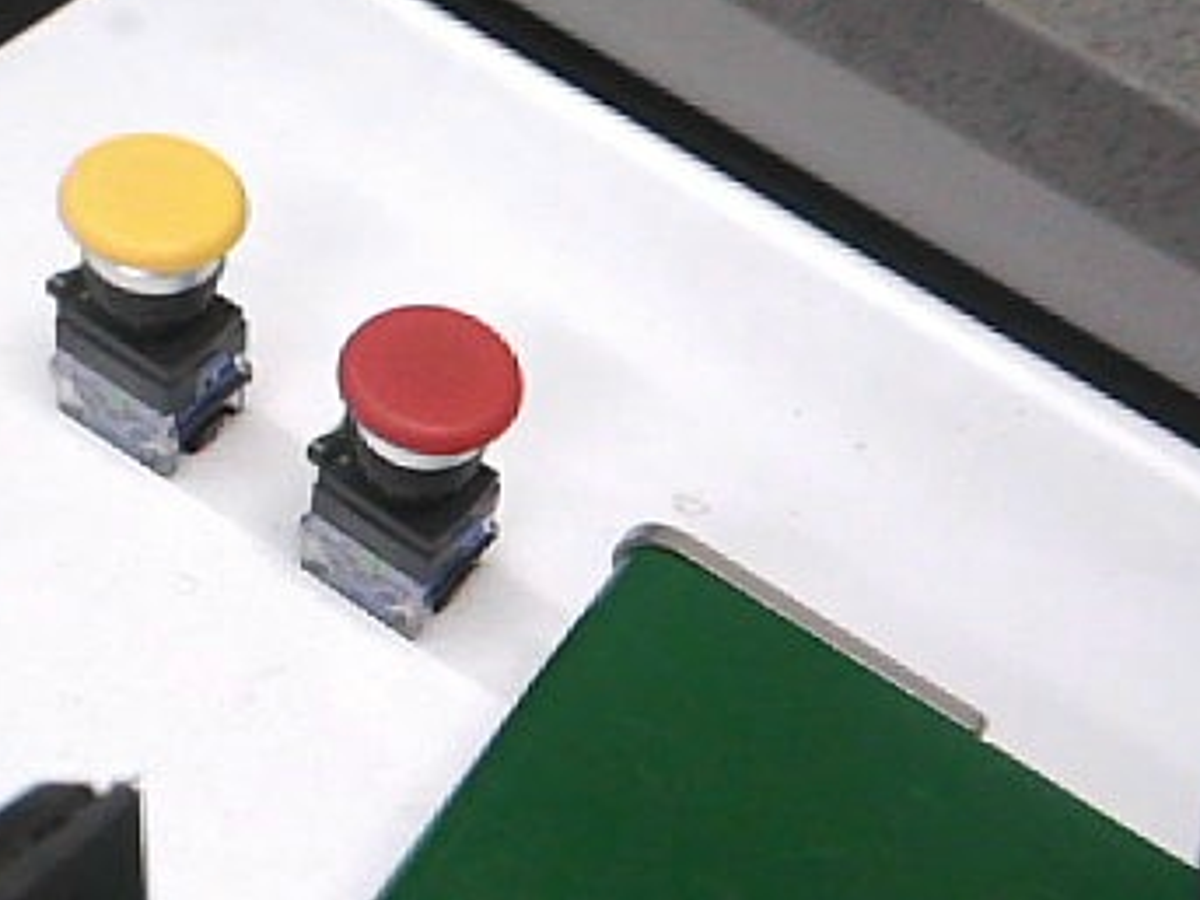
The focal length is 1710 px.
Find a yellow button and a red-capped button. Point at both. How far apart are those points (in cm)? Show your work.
Yellow button: at (148, 201), depth ≈ 36.0 cm
Red-capped button: at (428, 376), depth ≈ 34.9 cm
Gap in the image plane ≈ 7.0 cm
Depth gap = 36.0 - 34.9 = 1.1 cm
Distance = √(gap in the image plane² + depth gap²) = √(7.0² + 1.1²) = 7.1 cm
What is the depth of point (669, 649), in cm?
33.1
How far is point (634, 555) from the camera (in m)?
0.34
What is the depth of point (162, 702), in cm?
37.4
